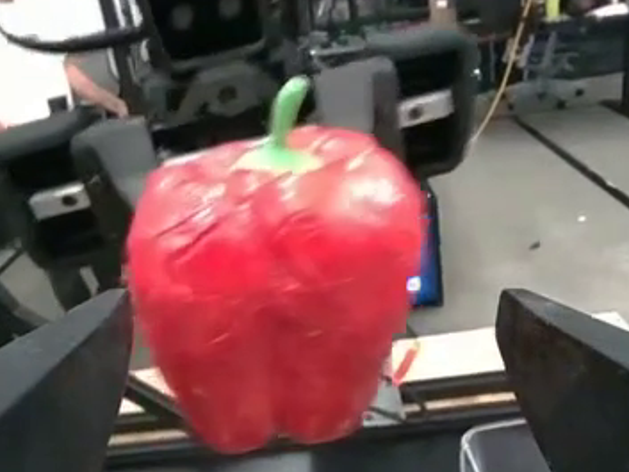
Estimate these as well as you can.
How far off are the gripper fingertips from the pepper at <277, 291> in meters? around 0.012 meters
